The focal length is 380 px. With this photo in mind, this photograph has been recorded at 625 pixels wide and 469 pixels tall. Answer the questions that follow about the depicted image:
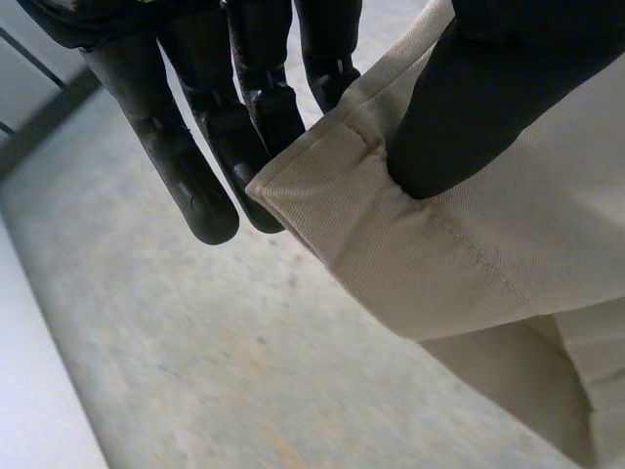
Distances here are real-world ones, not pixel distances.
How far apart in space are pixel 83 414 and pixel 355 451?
484 millimetres

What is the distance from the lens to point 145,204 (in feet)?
2.76

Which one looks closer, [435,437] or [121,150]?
[435,437]

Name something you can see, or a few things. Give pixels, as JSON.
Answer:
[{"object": "beige cloth", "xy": [489, 253]}]

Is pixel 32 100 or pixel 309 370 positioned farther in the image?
pixel 32 100

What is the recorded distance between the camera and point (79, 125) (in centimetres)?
110.2

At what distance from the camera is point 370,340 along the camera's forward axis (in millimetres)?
533

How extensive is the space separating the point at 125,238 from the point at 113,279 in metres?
0.09

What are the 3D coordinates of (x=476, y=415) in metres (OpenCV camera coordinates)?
(0.191, 0.209, 0.447)

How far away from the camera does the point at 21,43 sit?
0.95 m

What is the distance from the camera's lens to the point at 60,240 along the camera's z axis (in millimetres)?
894

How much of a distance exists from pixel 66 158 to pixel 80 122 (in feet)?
0.45

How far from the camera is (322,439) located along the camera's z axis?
1.631 feet

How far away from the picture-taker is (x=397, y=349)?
514mm

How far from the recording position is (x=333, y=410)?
1.668ft

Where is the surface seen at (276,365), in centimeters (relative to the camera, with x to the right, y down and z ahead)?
(-5.4, 19.0, 56.6)

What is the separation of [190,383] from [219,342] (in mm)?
76

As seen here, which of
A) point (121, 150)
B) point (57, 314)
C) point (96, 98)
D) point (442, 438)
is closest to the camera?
point (442, 438)
